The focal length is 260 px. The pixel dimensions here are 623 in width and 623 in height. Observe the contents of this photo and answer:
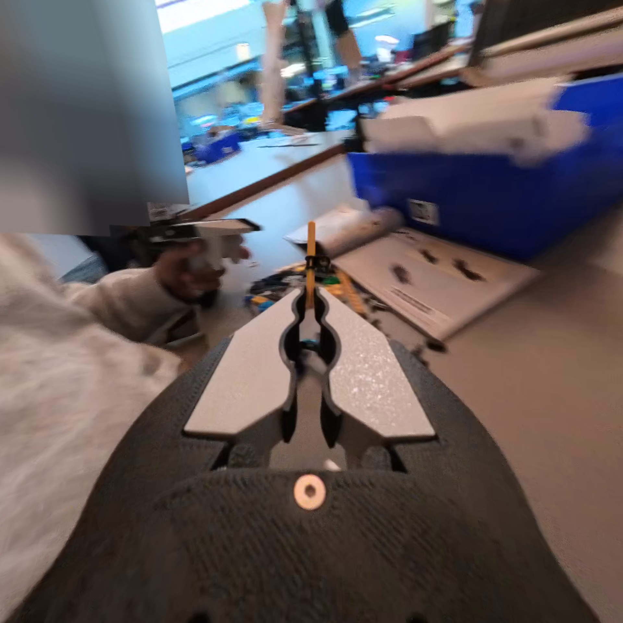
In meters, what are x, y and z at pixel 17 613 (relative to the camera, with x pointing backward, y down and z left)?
(-0.131, 0.151, 0.147)

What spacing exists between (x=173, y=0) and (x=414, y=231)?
6.68 metres

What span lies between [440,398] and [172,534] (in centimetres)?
6.7

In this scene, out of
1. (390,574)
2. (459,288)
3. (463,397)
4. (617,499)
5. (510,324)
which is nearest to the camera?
(390,574)

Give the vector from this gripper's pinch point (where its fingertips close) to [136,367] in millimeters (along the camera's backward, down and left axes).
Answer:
(-117, 72, 181)

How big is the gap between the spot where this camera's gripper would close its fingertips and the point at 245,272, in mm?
318

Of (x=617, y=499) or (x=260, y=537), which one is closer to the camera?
(x=260, y=537)

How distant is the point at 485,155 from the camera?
9.16 inches

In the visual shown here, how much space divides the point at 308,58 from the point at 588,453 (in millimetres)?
1935

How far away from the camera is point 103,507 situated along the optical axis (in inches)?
2.00

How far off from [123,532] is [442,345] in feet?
0.73

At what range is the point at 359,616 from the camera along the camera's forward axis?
0.04 m

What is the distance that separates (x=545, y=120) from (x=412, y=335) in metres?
0.18

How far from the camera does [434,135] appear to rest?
10.31 inches

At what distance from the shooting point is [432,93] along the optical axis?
196.2 centimetres

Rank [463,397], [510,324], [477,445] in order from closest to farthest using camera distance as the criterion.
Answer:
[477,445], [463,397], [510,324]

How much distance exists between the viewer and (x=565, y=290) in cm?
22.5

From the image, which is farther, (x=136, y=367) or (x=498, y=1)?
(x=498, y=1)

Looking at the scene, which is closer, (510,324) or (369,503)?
(369,503)

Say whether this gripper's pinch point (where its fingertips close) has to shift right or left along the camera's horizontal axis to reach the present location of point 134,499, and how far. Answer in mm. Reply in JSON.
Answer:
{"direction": "left", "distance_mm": 35}

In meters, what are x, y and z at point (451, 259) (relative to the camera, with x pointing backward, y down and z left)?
(-0.296, -0.059, -0.159)

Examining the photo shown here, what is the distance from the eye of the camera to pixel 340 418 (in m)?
0.07

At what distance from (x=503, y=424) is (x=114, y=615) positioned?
0.20m

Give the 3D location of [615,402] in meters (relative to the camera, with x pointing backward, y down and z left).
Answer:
(-0.156, 0.055, -0.182)

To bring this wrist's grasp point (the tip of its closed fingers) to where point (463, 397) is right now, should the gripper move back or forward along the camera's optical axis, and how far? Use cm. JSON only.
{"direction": "forward", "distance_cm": 3.3}

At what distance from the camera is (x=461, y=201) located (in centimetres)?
28.4

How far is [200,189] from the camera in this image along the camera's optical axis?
1.05m
